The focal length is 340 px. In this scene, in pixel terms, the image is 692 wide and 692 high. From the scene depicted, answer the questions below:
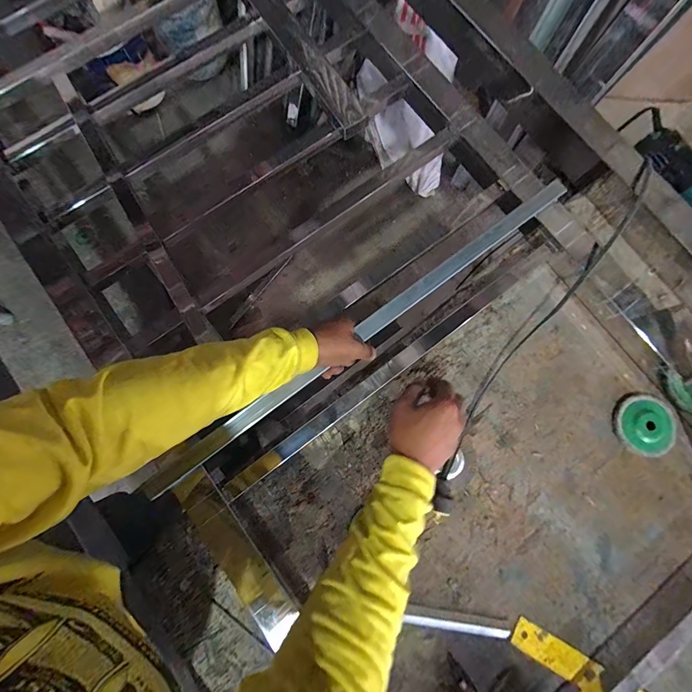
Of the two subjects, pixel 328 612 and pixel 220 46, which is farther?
pixel 220 46

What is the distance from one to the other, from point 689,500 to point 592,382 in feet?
0.73

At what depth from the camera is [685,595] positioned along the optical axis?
488 millimetres

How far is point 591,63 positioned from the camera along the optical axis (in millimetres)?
1018

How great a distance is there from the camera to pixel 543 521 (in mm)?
528

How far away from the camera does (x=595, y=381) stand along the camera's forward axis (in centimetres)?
56.3

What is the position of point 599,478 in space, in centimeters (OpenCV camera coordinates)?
(40.0, 21.0, 54.1)

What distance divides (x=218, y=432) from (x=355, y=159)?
1308 millimetres

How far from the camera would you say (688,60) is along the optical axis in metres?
1.08

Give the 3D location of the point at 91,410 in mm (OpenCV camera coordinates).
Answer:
(-194, 49, 262)

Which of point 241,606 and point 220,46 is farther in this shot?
point 220,46

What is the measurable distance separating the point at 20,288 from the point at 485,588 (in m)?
2.04

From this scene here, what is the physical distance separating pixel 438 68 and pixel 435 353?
1161 millimetres

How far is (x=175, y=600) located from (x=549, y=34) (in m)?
1.57

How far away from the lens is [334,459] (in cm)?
53.3

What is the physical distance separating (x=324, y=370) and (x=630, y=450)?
502mm

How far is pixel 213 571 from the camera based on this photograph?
498 mm

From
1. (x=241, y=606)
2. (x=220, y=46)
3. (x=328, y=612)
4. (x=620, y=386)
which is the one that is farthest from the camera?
(x=220, y=46)

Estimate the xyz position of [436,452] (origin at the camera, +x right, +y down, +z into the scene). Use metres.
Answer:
(0.106, 0.125, 0.400)

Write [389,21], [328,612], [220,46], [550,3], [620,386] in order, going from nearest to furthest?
[328,612], [620,386], [220,46], [550,3], [389,21]

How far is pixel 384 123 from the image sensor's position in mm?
1296

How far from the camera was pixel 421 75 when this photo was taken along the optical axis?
1.19 m
